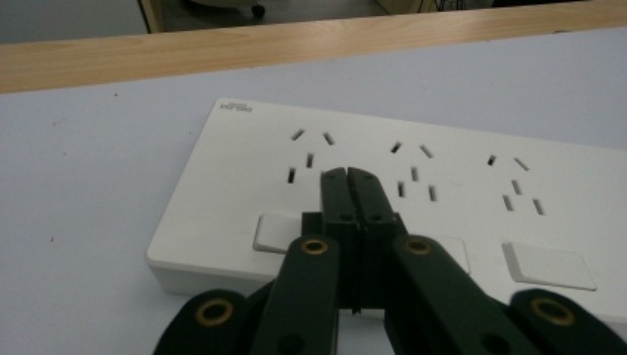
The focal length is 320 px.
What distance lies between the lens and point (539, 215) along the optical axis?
0.414 feet

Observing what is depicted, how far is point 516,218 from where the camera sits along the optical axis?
0.124 meters

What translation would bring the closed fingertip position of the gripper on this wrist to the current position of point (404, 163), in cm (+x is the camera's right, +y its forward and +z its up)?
(2.9, 2.4, 1.4)

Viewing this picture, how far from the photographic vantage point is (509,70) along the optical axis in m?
0.243

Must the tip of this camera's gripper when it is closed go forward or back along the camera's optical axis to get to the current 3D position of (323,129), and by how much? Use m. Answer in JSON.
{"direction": "forward", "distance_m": 0.032}

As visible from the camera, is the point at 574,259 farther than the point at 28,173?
No

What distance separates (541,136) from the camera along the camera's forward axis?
196 millimetres

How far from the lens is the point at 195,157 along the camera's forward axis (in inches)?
5.12

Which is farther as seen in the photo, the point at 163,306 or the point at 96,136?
the point at 96,136

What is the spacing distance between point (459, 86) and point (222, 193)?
18.3 centimetres

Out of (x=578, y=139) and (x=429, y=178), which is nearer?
(x=429, y=178)

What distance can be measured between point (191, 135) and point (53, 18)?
4.062 feet

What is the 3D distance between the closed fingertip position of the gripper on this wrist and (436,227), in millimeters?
38

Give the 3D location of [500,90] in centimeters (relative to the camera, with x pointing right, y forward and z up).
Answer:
(13.1, 22.4, 6.1)

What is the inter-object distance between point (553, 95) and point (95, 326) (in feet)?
0.963

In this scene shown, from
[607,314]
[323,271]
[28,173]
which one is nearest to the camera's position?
[323,271]

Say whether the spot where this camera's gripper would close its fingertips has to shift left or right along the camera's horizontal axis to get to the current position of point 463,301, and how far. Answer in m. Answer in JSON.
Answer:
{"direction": "right", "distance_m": 0.016}

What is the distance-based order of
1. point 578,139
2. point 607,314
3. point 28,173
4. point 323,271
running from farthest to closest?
point 578,139
point 28,173
point 607,314
point 323,271

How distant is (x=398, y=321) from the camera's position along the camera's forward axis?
6.9cm

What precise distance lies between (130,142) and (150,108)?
0.027 metres

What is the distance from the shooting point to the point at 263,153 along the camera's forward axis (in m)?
0.134

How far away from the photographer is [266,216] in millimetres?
114

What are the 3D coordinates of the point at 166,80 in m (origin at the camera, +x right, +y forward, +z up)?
(-0.091, 0.197, 0.060)

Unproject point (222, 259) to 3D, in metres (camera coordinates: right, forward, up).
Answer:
(-0.030, 0.104, -0.026)

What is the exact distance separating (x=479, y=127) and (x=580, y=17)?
1.034 ft

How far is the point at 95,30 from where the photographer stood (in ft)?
3.534

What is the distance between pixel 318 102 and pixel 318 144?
66 millimetres
